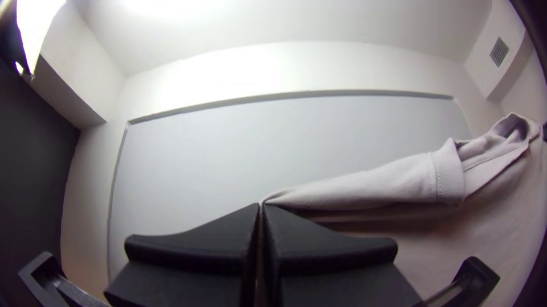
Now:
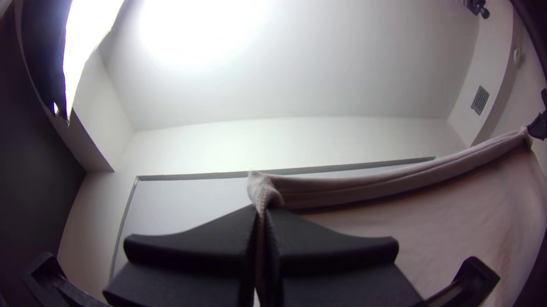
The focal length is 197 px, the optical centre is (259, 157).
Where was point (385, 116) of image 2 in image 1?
[397, 43]
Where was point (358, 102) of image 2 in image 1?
[365, 24]
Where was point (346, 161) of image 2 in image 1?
[355, 83]
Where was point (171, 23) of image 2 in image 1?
out of view
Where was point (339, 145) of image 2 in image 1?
[347, 66]
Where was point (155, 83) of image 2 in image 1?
[137, 24]
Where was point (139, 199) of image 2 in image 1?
[131, 146]
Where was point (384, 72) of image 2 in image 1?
out of view
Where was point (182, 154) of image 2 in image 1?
[172, 89]
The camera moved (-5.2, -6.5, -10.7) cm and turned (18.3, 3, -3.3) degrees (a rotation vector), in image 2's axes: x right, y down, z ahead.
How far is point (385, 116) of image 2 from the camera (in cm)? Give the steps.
Match in image 1: (397, 43)
Lens distortion: too large to triangulate
Estimated depth: about 111.9 cm
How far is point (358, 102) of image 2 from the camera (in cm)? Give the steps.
Match in image 1: (365, 24)
Lens distortion: too large to triangulate
Estimated depth: about 106.5 cm
